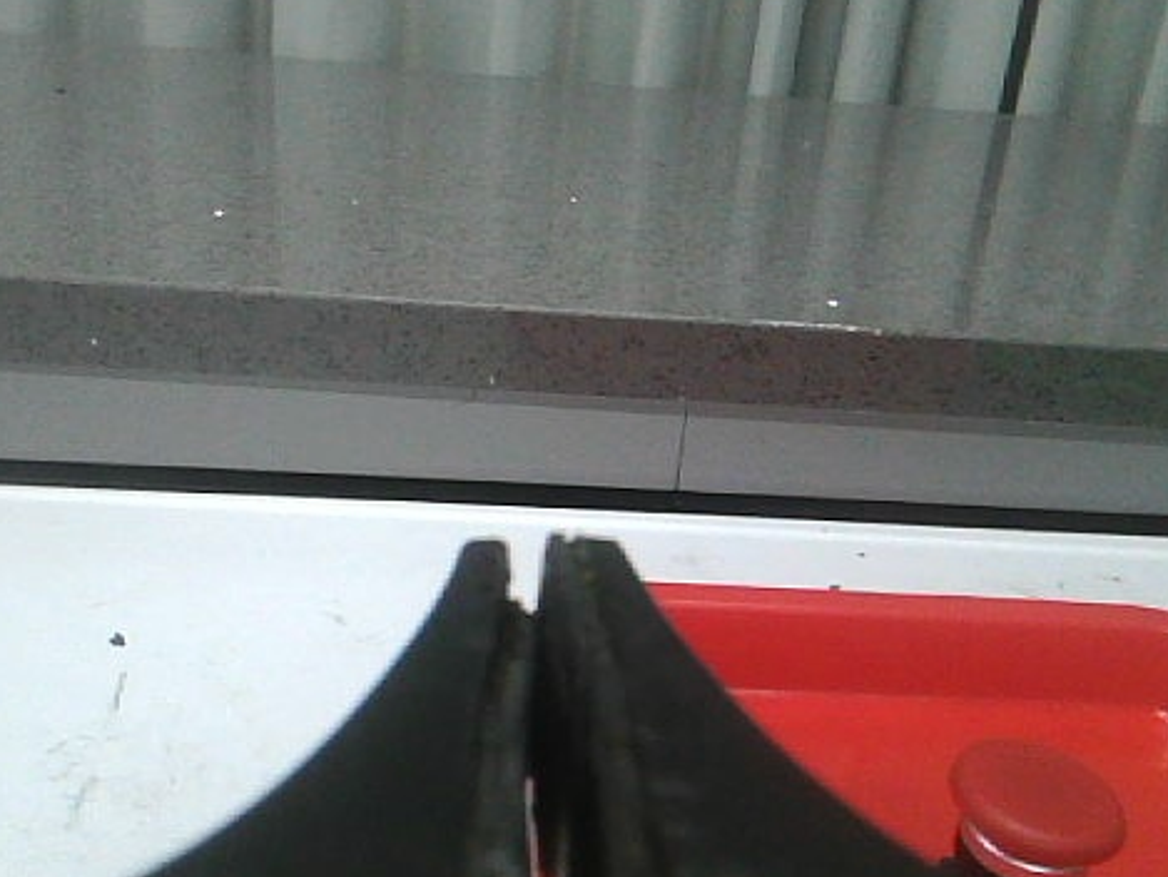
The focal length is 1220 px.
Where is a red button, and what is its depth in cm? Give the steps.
Position in the image: (1039, 815)
Edge pixels: (962, 814), (1121, 814)
Span in the image = 1121 - 962 = 159 px
True span ~ 3.5 cm
Distance = focal length * true span / span in the image = 1220 * 3.5 / 159 = 26.9 cm
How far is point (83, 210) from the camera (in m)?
0.599
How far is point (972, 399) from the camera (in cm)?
54.2
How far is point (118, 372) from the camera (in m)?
0.525
